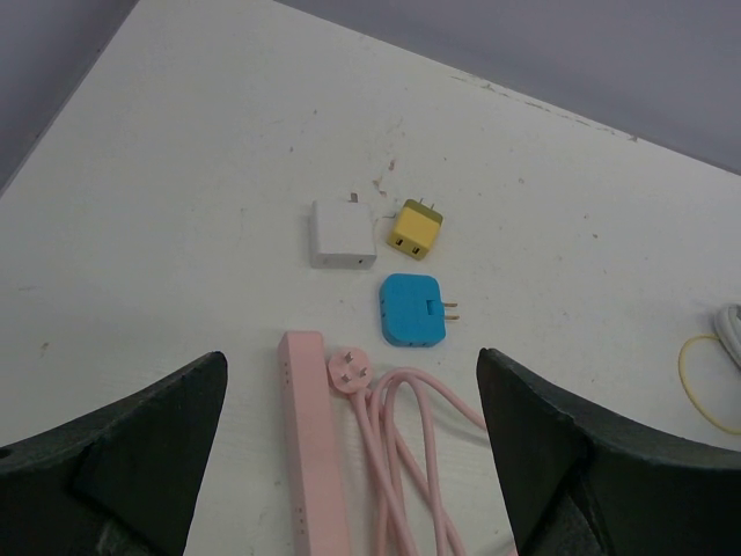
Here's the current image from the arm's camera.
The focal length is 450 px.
how much further does the gripper need to advance to be level with the yellow plug at (418, 225)
1) 24.4 cm
2) 12.8 cm

1)

What left-right shift would put the TCP in line with the yellow plug at (418, 225)?
1) right by 4.8 cm
2) left by 4.8 cm

1)

So is the white adapter at (343, 243) left of the fingers, or right of them?
1) left
2) right

1)

